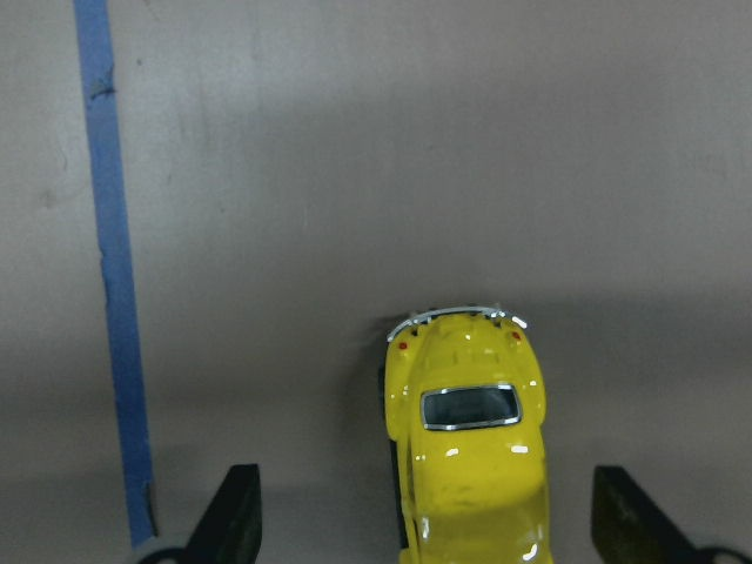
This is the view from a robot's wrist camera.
To center the gripper's aim on the car located at column 463, row 393, which vertical direction in the camera picture?
Up

left or right for the car located at column 463, row 393
Right

